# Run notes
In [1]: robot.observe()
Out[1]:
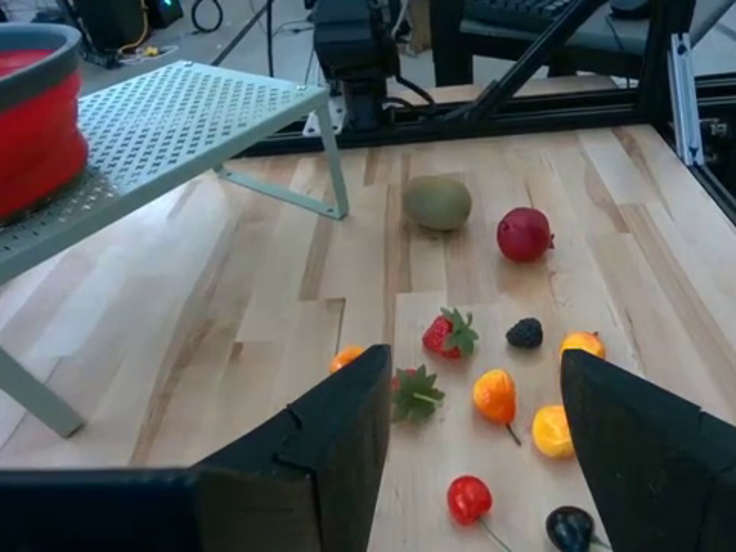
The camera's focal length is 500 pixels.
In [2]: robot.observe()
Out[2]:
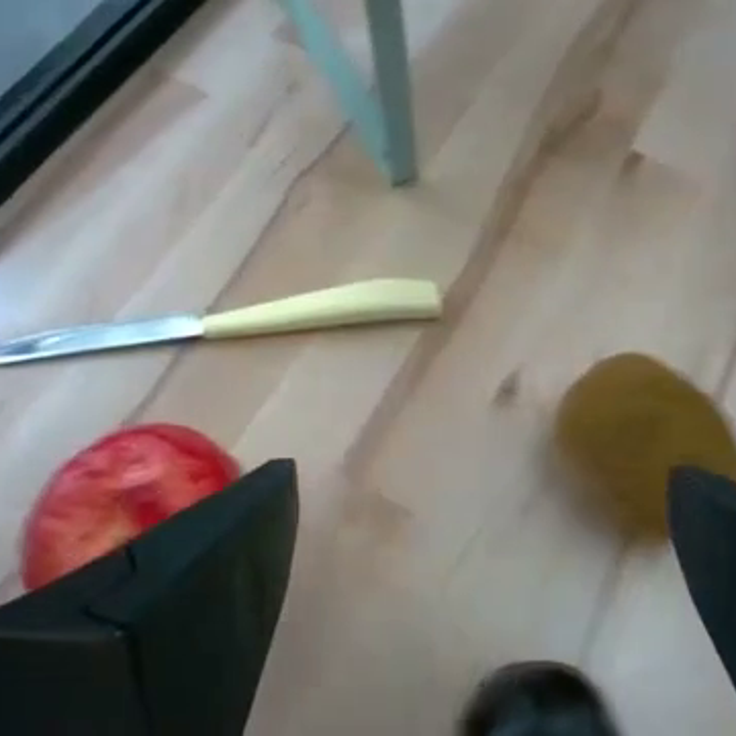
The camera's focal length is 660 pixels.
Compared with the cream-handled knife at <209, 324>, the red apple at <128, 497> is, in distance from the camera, closer.
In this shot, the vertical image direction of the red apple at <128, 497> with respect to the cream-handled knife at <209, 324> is down.
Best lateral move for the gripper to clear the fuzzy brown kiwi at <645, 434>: left.
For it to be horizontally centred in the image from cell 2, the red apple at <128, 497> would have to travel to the right.
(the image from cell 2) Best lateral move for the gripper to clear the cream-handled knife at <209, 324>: right.
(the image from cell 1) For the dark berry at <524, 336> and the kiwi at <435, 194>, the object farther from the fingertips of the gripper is the kiwi.
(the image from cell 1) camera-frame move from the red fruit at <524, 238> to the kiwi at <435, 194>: 7.5 cm to the left, 4.6 cm up and 4.4 cm forward
